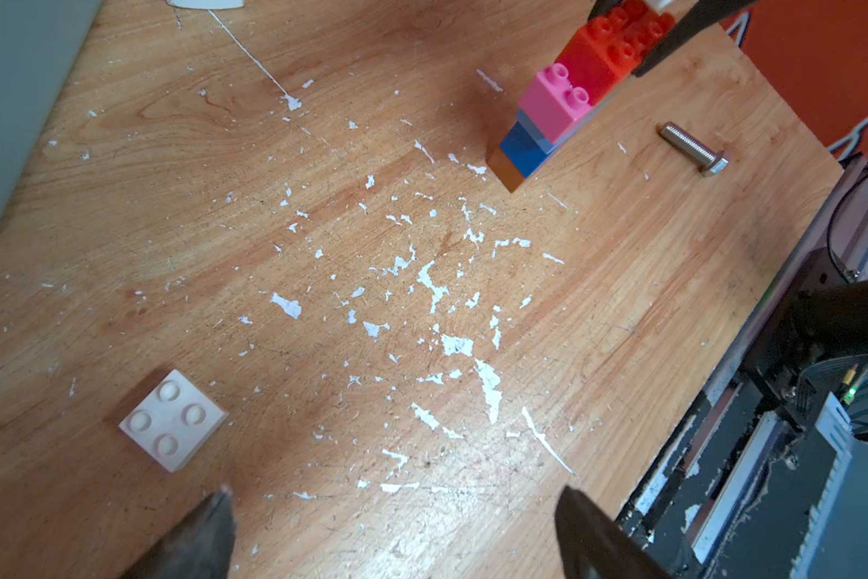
<question>Suppose this picture is shown in an ordinary, unmirrored preview. Does the pink brick at [553, 101] appear on the left or right side of the white lego brick at [176, 418]?</question>
<answer>Right.</answer>
<question>The gripper is over the pink brick at [553, 101] and must go to the white lego brick at [176, 418]. Which way across the image should it move, left or right?</question>
<answer>Left.</answer>
